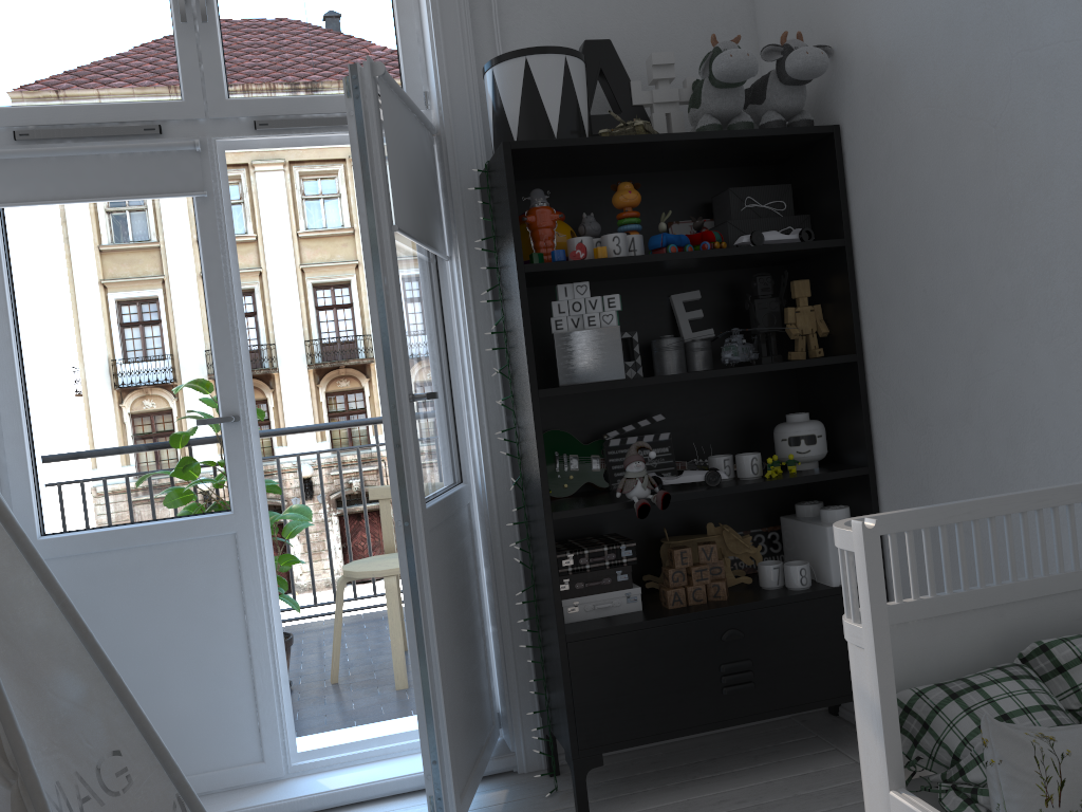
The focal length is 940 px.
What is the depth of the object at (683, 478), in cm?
248.9
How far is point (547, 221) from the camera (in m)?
2.347
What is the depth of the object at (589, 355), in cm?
242.3
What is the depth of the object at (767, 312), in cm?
263.7
